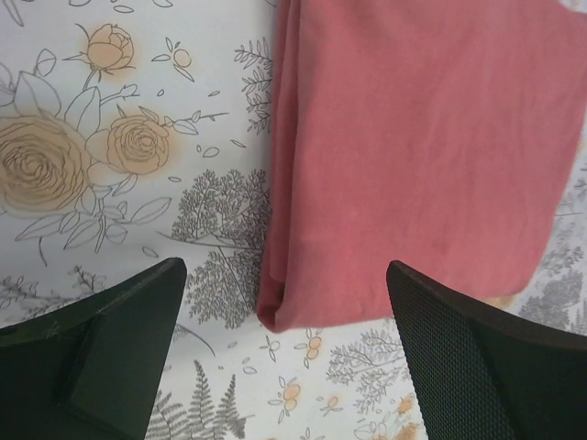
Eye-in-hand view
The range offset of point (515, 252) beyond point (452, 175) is 4.8 centimeters.
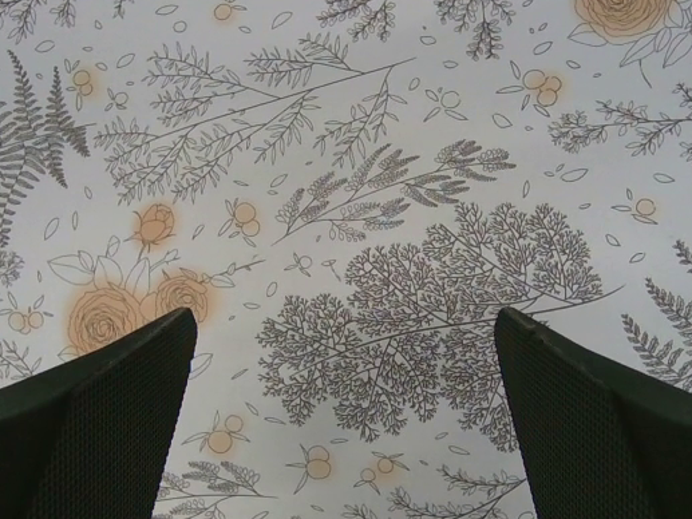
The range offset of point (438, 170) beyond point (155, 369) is 11.2 centimeters.
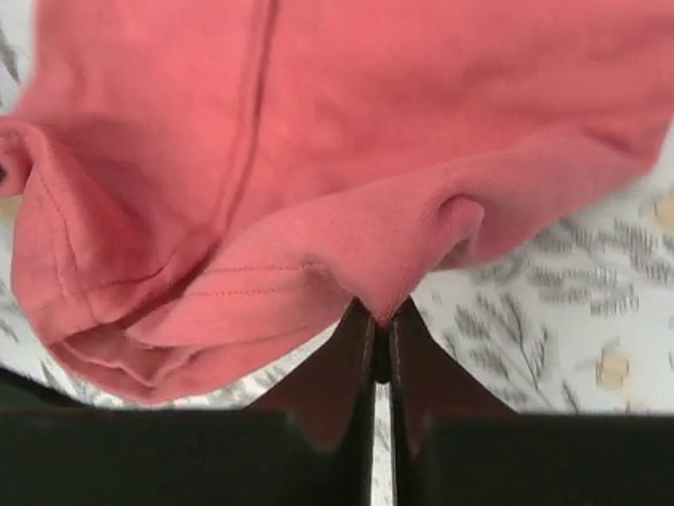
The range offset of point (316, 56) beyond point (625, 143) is 4.0 centimeters.
